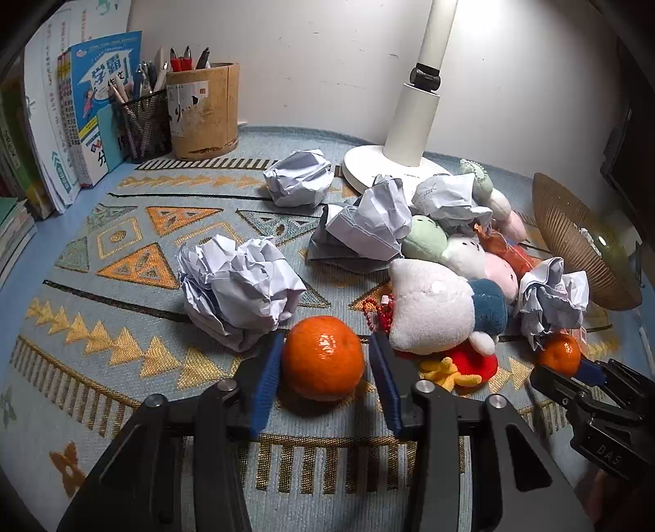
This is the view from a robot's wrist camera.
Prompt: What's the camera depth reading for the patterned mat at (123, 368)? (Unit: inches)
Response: 4.1 inches

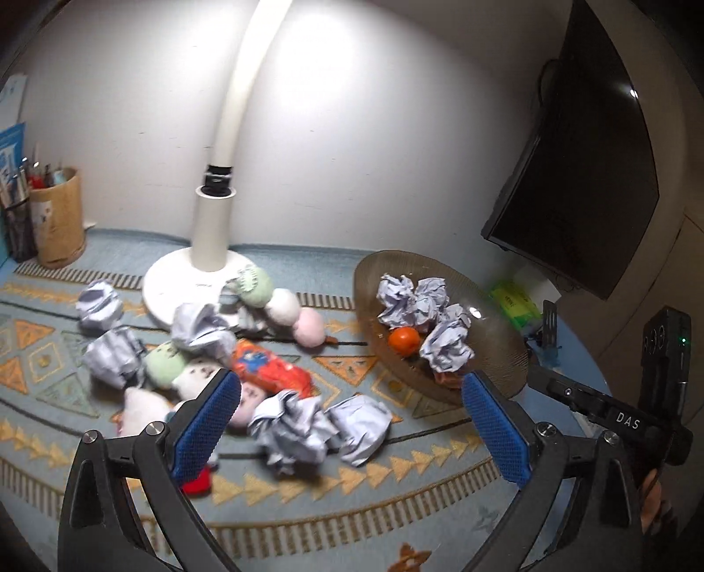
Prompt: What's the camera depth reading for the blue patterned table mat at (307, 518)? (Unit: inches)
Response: 6.1 inches

